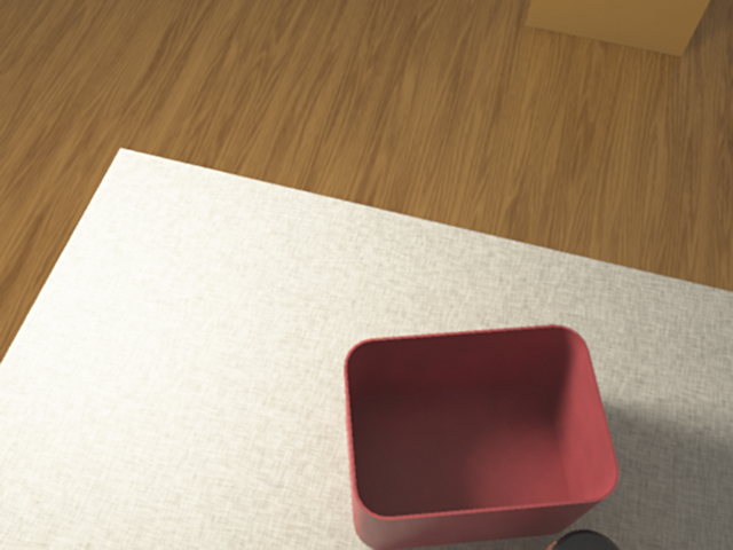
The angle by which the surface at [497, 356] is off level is 90°.
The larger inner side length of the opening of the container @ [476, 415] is 217 mm.
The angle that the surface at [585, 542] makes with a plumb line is 90°.
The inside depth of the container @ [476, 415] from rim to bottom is 143 mm.
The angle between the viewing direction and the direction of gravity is 29°.
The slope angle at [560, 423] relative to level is 89°.
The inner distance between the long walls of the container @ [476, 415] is 155 mm.
